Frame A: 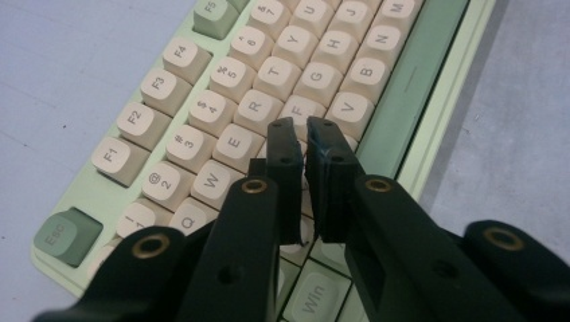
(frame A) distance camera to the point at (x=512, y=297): 0.051 meters.
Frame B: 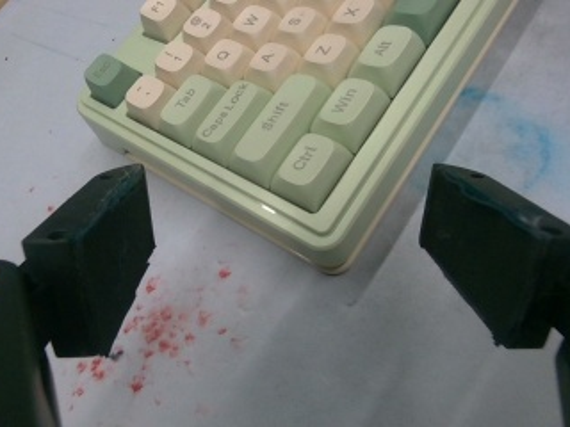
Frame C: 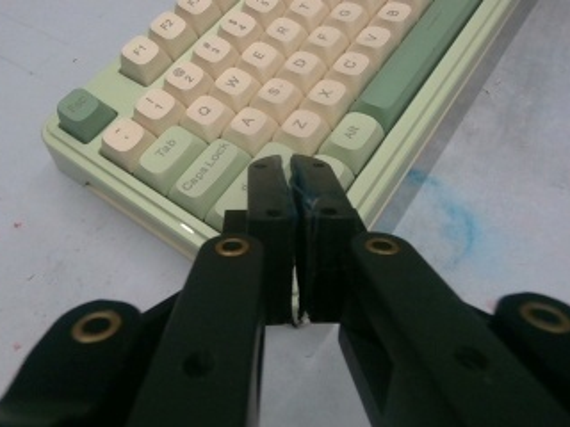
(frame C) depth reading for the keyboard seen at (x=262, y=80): 0.168 meters.
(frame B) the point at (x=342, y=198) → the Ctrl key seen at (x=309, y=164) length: 0.014 meters.
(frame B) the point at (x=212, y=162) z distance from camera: 0.135 meters.
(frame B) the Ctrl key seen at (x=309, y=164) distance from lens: 0.118 meters.
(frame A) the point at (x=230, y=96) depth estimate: 0.133 meters.
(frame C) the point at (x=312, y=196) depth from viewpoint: 0.092 meters.
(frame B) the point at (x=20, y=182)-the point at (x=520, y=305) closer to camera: The point at (x=520, y=305).
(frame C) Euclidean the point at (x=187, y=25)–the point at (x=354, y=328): 0.161 meters.
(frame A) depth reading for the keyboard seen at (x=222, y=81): 0.131 meters.
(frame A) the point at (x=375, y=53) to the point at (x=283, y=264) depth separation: 0.022 meters.
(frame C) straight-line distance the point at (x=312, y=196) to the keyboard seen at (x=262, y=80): 0.094 meters.
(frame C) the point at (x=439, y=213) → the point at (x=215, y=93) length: 0.105 meters.
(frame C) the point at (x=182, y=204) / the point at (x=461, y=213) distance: 0.111 meters.
